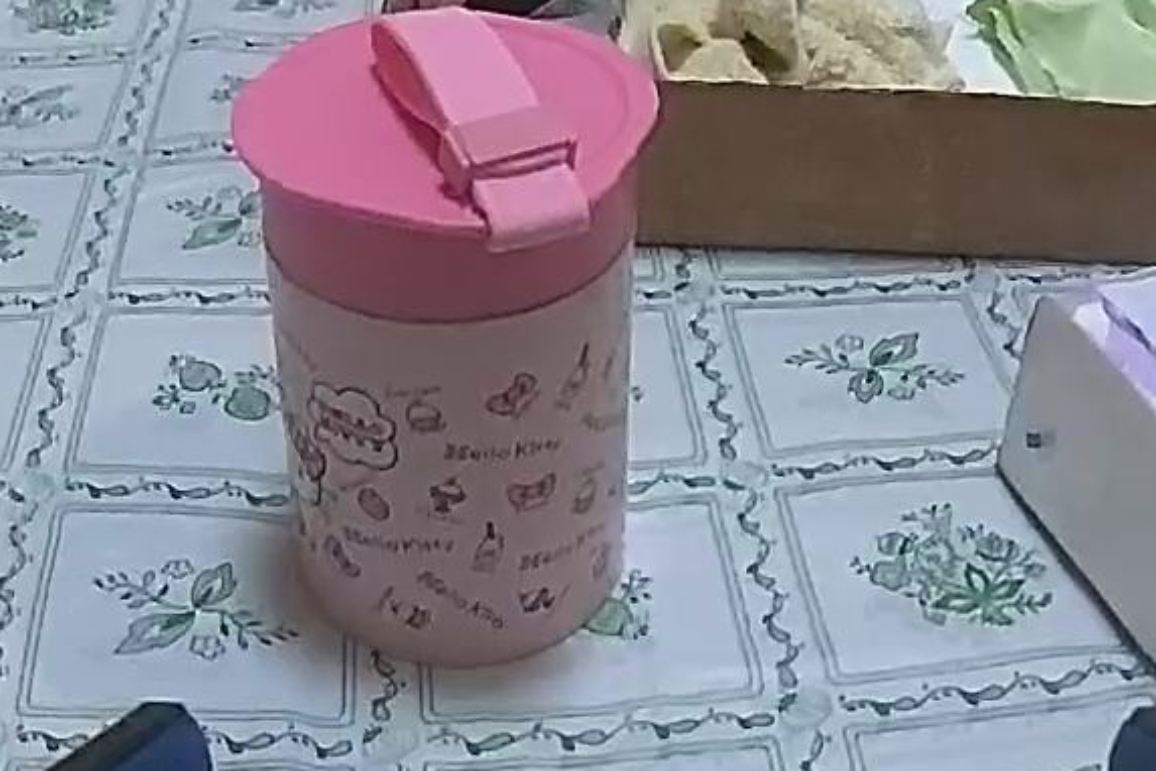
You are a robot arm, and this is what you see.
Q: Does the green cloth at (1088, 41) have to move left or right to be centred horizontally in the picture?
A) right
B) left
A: B
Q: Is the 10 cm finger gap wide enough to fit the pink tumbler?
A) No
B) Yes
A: B
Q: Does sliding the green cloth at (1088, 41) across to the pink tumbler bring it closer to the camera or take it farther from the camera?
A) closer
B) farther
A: A
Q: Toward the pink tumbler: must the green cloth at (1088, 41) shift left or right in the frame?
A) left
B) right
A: A
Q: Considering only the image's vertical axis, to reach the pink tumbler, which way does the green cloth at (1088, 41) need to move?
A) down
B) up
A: A
